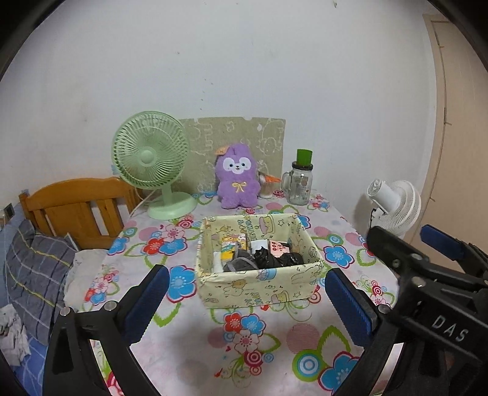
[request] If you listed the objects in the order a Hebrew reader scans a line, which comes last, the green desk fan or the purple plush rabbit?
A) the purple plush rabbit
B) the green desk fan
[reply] B)
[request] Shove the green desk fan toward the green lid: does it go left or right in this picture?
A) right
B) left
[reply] A)
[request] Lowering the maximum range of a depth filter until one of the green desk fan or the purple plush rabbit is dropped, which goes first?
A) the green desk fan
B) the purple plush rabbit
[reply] B)
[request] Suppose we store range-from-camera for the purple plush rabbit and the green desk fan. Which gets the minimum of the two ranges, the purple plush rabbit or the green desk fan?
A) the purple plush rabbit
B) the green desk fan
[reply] B)
